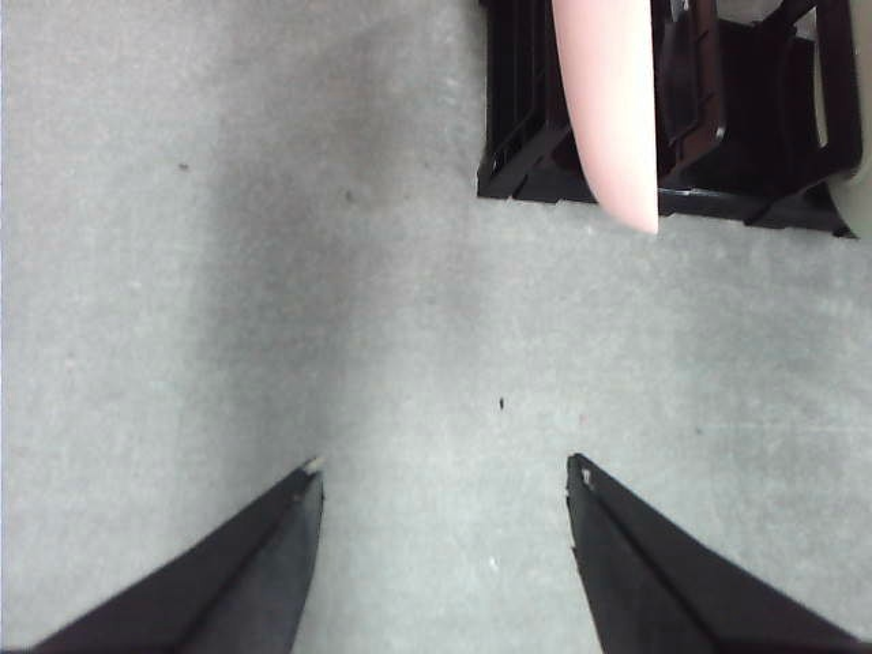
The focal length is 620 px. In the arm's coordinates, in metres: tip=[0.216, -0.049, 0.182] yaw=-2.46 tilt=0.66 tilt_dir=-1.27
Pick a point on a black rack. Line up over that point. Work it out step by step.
Black rack: at (743, 156)
Going straight down, the gripper lands at: (351, 481)
Error right in the picture ≈ 0.204 m
Error up in the picture ≈ 0.171 m
Picture right, in the arm's axes = (cos(yaw), sin(yaw)) = (cos(-2.46), sin(-2.46)) = (-0.777, -0.630)
Picture up, in the arm's axes = (-sin(yaw), cos(yaw)) = (0.630, -0.777)
Move = error right * picture right + error up * picture up = 0.204 * (-0.777, -0.630) + 0.171 * (0.630, -0.777) = (-0.051, -0.261) m
Goal = tip + move = (0.216, -0.049) + (-0.051, -0.261) = (0.165, -0.310) m
Distance to move = sqrt((-0.051)^2 + (-0.261)^2) = 0.266 m
Lined up before moving (within 0.02 m)? 0.266 >= 0.02, so no
